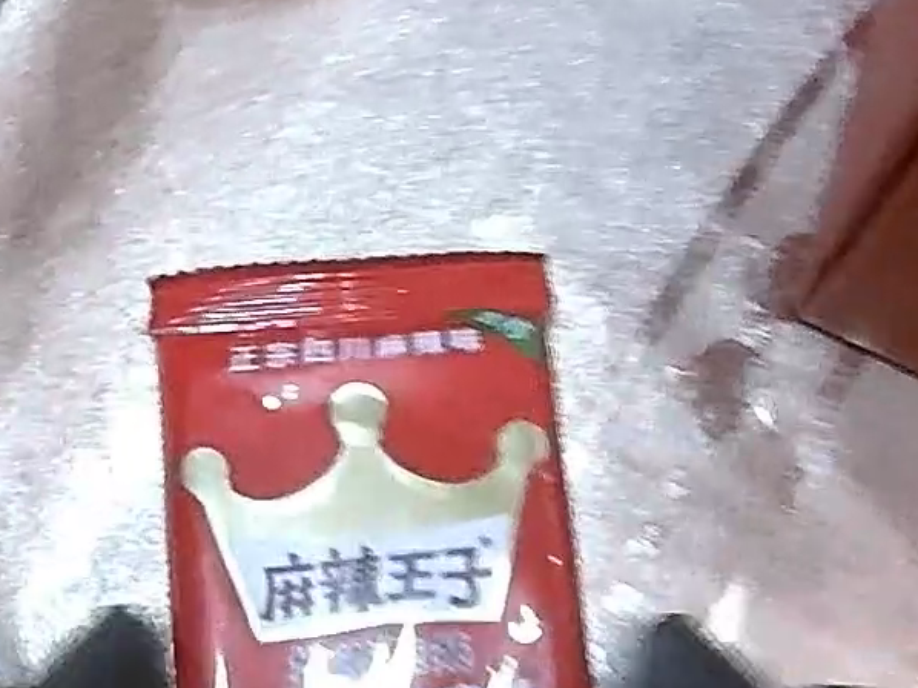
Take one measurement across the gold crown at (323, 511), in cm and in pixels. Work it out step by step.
Actual size: about 4.4 cm
Edges: (208, 523), (524, 491)
Size in the image = sqrt((524 - 208)^2 + (523 - 491)^2) = 318 px
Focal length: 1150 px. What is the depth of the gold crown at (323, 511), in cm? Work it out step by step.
Distance = focal length * actual size / size in the image = 1150 * 4.4 / 318 = 15.9 cm
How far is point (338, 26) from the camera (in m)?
0.20
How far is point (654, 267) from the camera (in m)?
0.18
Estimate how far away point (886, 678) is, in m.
0.16
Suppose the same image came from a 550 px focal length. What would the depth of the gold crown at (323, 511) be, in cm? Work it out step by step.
Distance = focal length * actual size / size in the image = 550 * 4.4 / 318 = 7.6 cm
